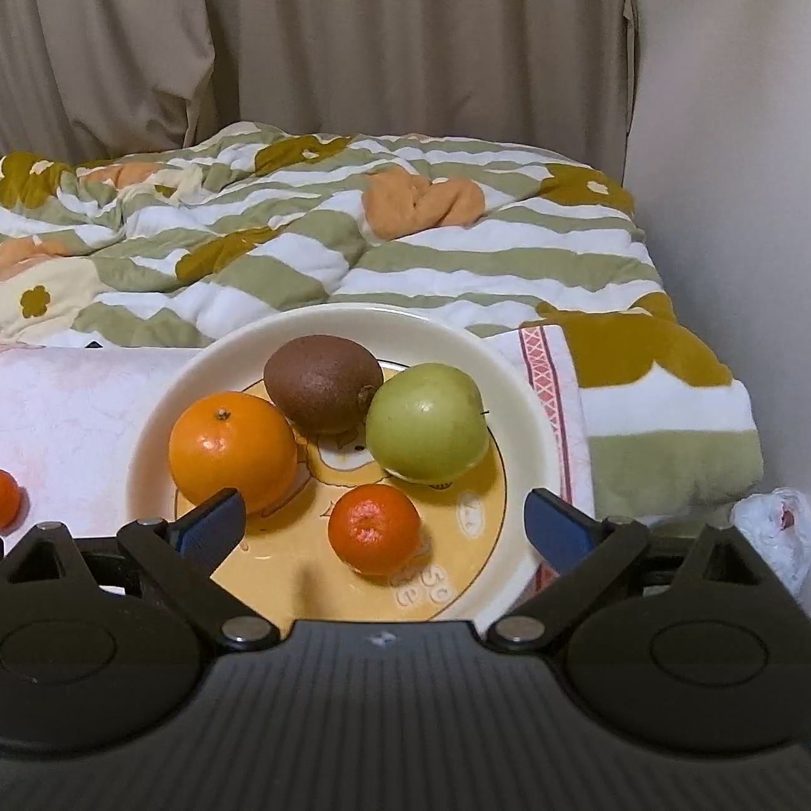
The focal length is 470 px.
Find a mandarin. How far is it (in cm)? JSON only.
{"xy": [373, 529], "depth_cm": 17.1}
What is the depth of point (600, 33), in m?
0.835
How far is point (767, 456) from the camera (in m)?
0.504
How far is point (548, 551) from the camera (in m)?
0.113
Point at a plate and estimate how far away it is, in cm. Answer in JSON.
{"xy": [525, 400], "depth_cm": 21.0}
